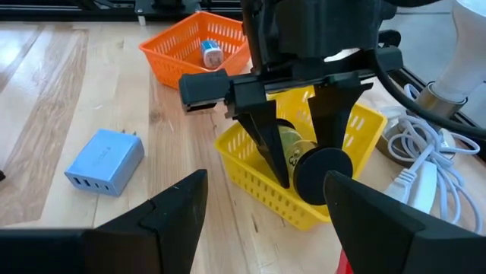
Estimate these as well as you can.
Prompt: Suppose the picture is rotated 360 degrees. Which side of the gripper would the blue charger then be on, right or left?
Response: left

Prompt: From the camera's view, which way would the blue charger have to be slid to move it away from the gripper, left or right?
Response: left

